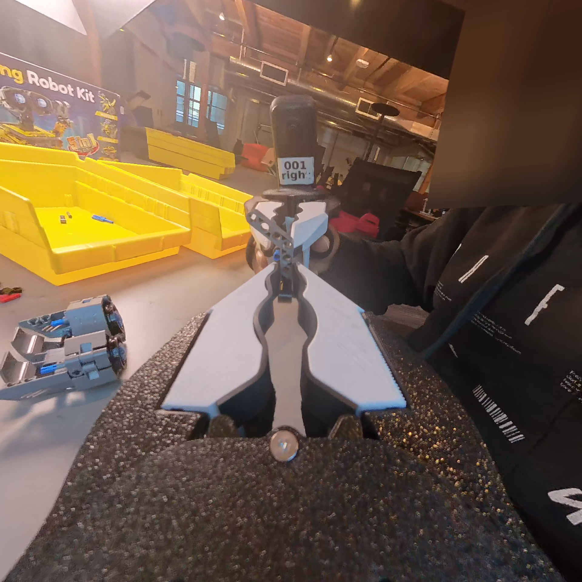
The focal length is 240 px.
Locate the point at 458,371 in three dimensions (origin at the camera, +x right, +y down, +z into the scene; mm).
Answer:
(161, 77, 234)

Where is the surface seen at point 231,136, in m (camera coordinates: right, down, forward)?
(-1.174, -3.043, 4.812)

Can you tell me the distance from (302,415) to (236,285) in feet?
0.797

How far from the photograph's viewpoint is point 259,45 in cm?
457.4

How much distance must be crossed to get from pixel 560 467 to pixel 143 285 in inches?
16.98

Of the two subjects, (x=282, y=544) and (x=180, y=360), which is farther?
(x=180, y=360)

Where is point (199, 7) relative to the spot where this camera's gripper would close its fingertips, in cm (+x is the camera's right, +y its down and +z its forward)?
(-145.4, -448.6, 371.8)

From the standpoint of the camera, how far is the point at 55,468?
0.150 meters

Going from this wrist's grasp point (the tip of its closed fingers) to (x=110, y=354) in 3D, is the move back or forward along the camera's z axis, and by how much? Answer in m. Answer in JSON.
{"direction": "forward", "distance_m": 0.036}

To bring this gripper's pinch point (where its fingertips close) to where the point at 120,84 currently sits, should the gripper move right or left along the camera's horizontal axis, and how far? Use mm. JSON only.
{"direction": "left", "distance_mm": 386}

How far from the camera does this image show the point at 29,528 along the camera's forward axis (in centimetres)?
12.7

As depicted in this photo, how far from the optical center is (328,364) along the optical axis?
2.96 inches

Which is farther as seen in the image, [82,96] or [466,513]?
[82,96]

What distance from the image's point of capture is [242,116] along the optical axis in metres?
4.838

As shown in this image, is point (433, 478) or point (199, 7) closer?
point (433, 478)

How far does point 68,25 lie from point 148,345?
66.9cm

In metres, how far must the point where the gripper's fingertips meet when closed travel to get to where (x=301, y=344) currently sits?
0.189

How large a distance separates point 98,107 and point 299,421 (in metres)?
0.722

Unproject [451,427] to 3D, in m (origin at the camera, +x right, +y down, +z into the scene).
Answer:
(0.039, 0.033, 0.059)

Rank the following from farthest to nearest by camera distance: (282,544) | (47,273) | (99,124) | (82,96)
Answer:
(99,124)
(82,96)
(47,273)
(282,544)

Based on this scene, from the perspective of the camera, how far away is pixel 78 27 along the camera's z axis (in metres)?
0.484

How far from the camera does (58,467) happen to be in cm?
15.1

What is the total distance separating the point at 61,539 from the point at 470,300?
0.303m

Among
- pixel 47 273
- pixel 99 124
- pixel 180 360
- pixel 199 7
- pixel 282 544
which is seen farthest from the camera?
pixel 199 7

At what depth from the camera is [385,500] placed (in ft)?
0.146

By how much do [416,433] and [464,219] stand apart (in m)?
0.367

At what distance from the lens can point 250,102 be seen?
4.850 metres
